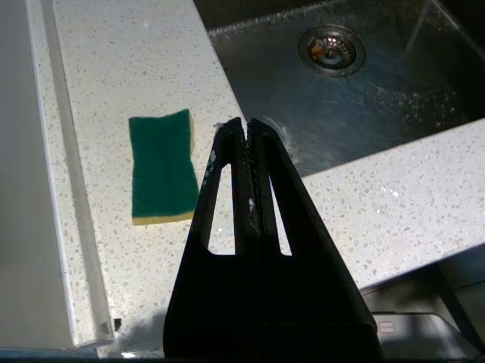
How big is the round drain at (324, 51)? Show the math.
True size ~ 11.9 cm
Endpoints: (299, 51), (364, 51)
Size in the image = 364 - 299 = 65 px
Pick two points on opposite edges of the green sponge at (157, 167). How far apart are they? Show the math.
True size ~ 5.1 cm
Endpoints: (134, 170), (191, 164)
Size in the image = sqrt((191 - 134)**2 + (170 - 164)**2) = 57 px
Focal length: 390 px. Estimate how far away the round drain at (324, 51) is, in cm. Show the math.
Distance = focal length * true size / size in the image = 390 * 11.9 / 65 = 71.4 cm
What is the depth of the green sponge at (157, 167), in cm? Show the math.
Distance = focal length * true size / size in the image = 390 * 5.1 / 57 = 34.9 cm
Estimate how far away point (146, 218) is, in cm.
32.2
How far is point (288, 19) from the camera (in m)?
0.736
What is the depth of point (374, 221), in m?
0.324
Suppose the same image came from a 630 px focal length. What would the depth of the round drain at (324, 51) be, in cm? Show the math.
Distance = focal length * true size / size in the image = 630 * 11.9 / 65 = 115.3 cm
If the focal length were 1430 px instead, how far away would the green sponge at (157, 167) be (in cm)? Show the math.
Distance = focal length * true size / size in the image = 1430 * 5.1 / 57 = 127.9 cm
